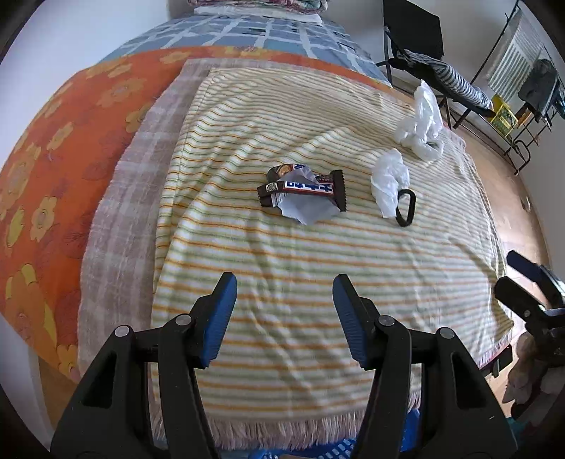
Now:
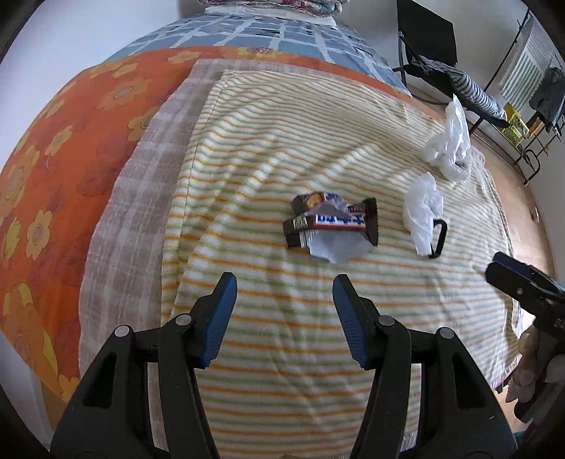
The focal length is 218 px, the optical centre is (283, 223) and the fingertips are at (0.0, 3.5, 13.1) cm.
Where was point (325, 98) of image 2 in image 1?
[303, 90]
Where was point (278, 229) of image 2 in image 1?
[255, 196]
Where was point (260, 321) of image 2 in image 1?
[239, 274]
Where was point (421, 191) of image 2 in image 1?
[385, 163]
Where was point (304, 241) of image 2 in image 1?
[275, 202]
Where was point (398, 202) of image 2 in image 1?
[367, 176]
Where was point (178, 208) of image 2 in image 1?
[171, 182]
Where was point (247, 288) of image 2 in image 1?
[228, 245]
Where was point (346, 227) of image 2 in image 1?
[313, 192]
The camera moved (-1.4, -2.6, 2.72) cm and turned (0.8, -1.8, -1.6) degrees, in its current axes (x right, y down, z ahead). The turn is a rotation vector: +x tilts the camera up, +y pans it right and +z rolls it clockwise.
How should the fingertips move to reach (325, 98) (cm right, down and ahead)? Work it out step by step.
In image 1: (303, 90)
Lens distortion: too large to triangulate
Depth by eye: about 26.2 cm
Right of the camera: about 5.9 cm
Down from the camera: about -17.2 cm
Offset = (right, down, depth) - fingertips = (5.9, -17.2, 26.2) - (0.0, 3.5, 13.1) = (5.9, -20.7, 13.1) cm
Would the fingertips close on that exact spot? no
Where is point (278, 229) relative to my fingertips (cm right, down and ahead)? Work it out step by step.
In image 1: (255, 196)
Lens distortion: small
Corrected for the turn = (255, 196) rotated by (-0.8, 1.8, 1.6) degrees = (263, 199)
Shift in y = 199 - 229 = -30 px
Pixels from centre = 199 - 223 = -24 px
Depth = (focal length * move down - pixels from centre * move ahead) / shift = (218 * (-2.6) - (-24) * 2.72) / (-30) = (-566.8 - (-65.28)) / (-30) = -501.52 / (-30) = 16.7 cm
Right of the camera = (x - centre x) * depth / focal length = (278 - 283) * 16.7 / 218 = -0.4 cm
Down from the camera = (y - centre y) * depth / focal length = (229 - 223) * 16.7 / 218 = 0.5 cm
Offset = (right, down, depth) - fingertips = (-0.4, 0.5, 16.7) - (0.0, 3.5, 13.1) = (-0.4, -3.0, 3.6) cm
Would the fingertips close on that exact spot? no
